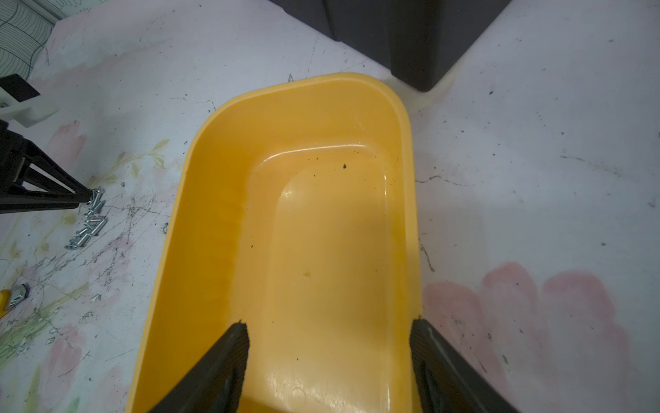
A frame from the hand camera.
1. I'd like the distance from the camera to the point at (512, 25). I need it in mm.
196 mm
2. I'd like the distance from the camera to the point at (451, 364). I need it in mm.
69 mm
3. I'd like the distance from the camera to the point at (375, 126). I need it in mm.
176 mm
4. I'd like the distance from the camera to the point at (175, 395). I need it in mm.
63 mm
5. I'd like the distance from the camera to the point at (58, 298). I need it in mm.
281 mm
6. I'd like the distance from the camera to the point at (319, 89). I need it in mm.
163 mm
